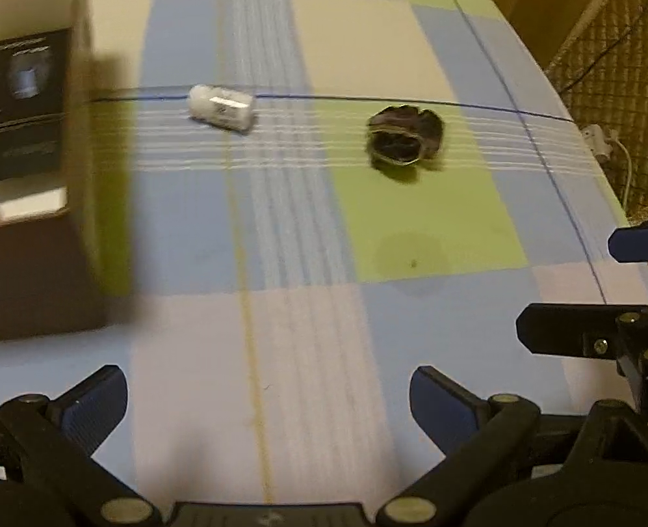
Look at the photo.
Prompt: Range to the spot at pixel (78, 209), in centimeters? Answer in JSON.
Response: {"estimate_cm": 18.1}

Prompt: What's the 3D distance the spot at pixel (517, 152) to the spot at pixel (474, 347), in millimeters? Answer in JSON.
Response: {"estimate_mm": 213}

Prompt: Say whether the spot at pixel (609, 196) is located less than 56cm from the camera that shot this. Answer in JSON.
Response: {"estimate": true}

